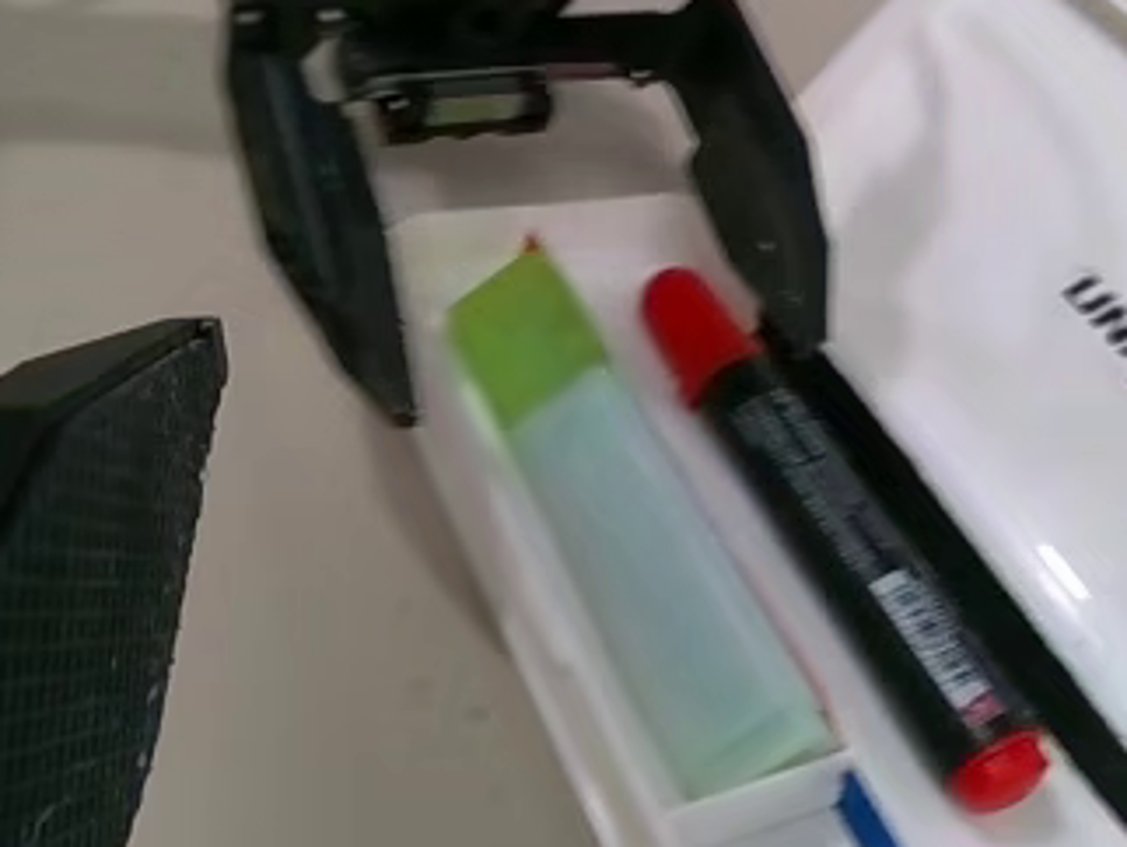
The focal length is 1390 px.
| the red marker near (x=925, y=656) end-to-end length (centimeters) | 13 |
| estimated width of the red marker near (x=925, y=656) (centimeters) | 2 |
